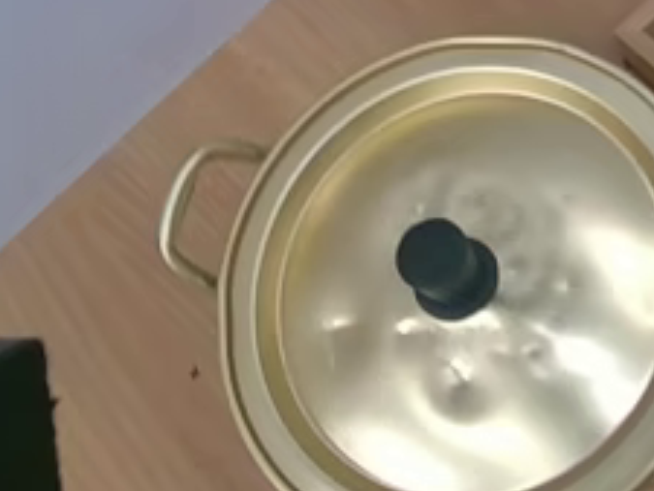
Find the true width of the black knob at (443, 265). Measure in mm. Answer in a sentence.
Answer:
Width-wise, the black knob at (443, 265) comes in at 26 mm.
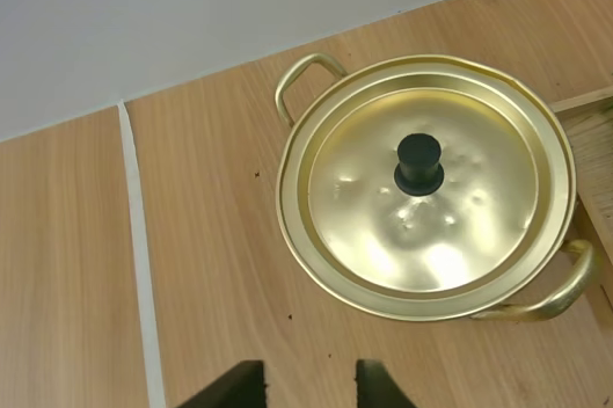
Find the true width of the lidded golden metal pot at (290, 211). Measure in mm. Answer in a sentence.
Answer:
Width-wise, the lidded golden metal pot at (290, 211) comes in at 171 mm.
